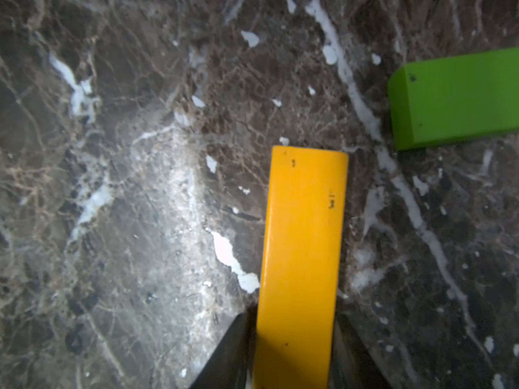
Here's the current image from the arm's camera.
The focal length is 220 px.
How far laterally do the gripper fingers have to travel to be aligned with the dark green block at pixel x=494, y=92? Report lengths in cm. Right by 8.0 centimetres.
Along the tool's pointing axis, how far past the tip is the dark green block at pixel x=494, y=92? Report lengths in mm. 31 millimetres.
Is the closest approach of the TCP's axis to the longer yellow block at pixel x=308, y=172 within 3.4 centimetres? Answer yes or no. No.
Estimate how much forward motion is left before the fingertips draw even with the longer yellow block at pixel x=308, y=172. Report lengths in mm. 14 millimetres.
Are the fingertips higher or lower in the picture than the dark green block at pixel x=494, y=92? Lower.
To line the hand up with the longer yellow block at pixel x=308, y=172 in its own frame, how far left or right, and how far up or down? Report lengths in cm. Right by 0.7 centimetres, up by 6.0 centimetres.
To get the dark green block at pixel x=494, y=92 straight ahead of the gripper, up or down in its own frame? Up.
